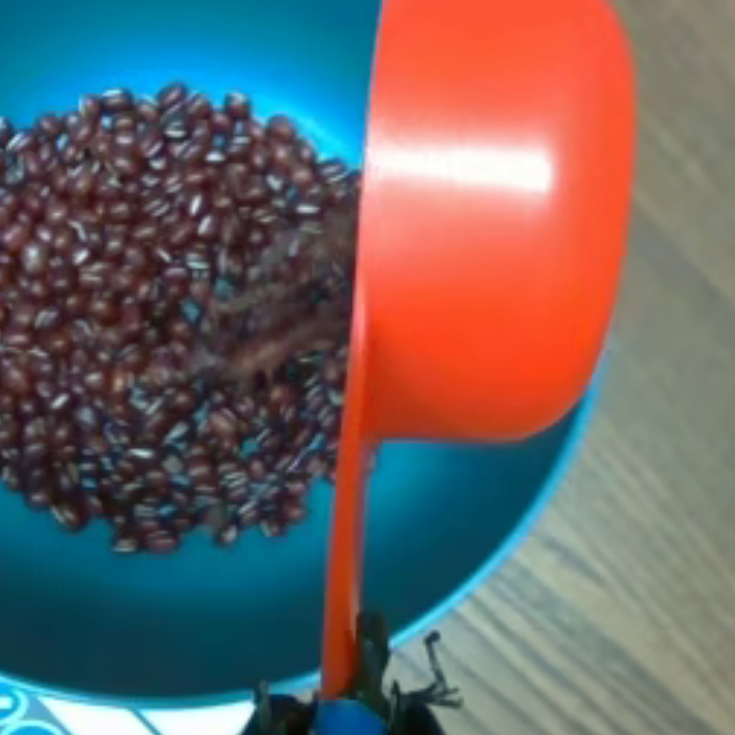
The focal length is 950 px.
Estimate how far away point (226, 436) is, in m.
0.228
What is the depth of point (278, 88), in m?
0.238
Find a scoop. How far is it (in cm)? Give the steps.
Position in the image: (503, 83)
Endpoints: (355, 318), (602, 340)
Size in pixels = sqrt((602 - 355)**2 + (340 - 318)**2) = 248 px
Physical size ~ 2.9 cm
Depth = focal length * physical size / size in pixels = 950 * 2.9 / 248 = 11.1 cm
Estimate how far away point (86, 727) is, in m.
0.236
